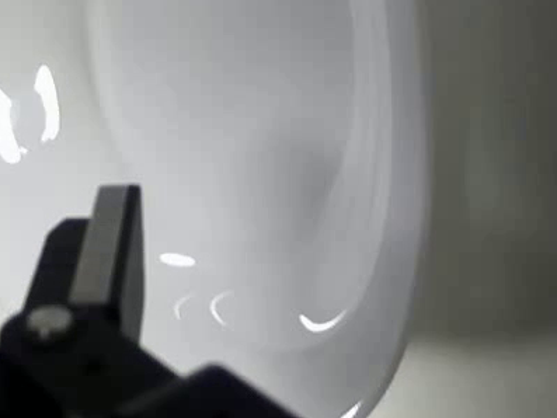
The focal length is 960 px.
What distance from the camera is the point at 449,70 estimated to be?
22.6cm

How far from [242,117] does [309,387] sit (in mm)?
77

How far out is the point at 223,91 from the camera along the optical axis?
27.7cm

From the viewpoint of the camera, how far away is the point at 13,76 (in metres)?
0.324

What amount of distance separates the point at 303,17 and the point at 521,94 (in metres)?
0.063

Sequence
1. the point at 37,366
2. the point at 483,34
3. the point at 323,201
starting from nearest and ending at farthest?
1. the point at 37,366
2. the point at 483,34
3. the point at 323,201

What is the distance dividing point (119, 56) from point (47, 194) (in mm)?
57

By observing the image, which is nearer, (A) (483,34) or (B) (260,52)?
(A) (483,34)

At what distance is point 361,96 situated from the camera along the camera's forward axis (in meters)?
0.239

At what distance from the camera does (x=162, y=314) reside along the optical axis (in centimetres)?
32.2

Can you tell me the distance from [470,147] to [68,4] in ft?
0.505

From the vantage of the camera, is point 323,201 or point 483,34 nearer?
point 483,34

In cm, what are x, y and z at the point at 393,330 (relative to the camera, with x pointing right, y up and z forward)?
(2.5, -2.6, 21.8)

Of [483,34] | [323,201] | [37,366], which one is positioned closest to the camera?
[37,366]

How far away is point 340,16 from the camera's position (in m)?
0.239

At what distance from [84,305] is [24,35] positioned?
0.217 m

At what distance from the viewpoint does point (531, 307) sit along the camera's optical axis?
227 millimetres

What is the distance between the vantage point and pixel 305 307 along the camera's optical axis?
0.265m

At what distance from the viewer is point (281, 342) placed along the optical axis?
27.6cm

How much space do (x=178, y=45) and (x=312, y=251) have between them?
7.5 cm

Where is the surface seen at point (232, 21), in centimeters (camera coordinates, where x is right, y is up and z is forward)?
(-1.3, 5.3, 26.8)

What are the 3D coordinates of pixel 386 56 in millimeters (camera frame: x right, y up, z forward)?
(25, 35, 219)
